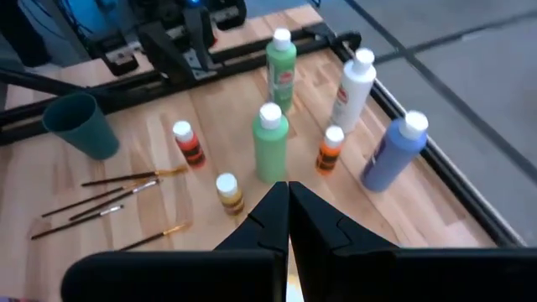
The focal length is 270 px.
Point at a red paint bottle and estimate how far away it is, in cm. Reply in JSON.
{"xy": [187, 141], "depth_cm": 42.4}
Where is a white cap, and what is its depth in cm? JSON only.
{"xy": [414, 126], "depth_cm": 32.9}
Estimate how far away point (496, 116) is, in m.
1.62
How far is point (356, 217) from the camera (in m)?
0.43
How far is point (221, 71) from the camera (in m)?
0.60
